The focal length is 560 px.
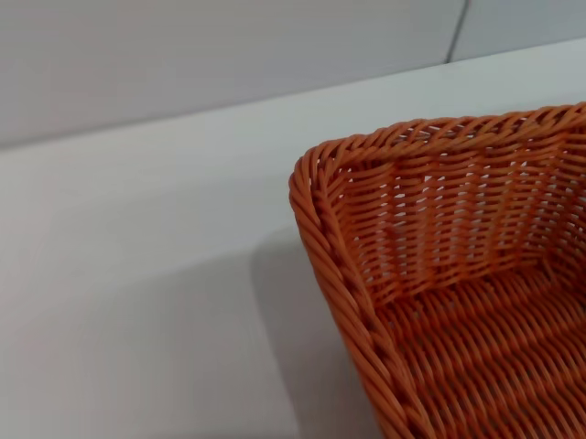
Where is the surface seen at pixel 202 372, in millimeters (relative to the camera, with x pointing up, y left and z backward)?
(-90, 50, -332)

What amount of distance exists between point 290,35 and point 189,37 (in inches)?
3.20

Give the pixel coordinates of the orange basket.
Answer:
[440, 274]

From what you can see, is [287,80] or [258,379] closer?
[258,379]

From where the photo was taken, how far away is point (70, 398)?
318mm

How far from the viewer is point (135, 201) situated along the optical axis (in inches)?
16.32

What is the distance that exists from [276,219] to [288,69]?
0.460 ft

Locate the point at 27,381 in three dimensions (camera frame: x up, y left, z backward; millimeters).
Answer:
(-92, 148, -322)

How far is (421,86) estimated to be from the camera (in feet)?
1.707

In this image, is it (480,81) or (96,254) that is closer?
(96,254)

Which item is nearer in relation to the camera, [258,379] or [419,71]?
[258,379]

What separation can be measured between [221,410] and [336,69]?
305 millimetres

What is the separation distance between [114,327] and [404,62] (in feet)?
1.125

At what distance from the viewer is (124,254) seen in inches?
15.00

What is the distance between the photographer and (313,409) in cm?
32.2

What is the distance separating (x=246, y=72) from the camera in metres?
0.456

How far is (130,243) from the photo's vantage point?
388 millimetres

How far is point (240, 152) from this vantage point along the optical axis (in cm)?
45.6
